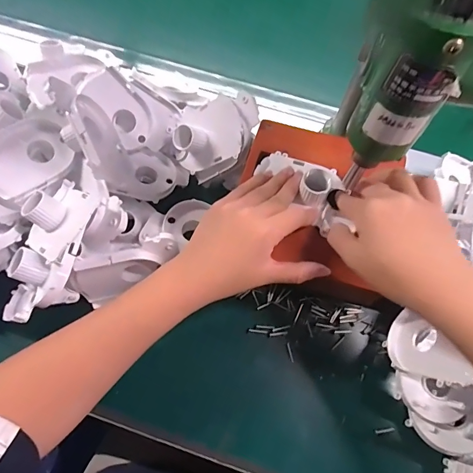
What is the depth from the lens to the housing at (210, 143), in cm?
39.8
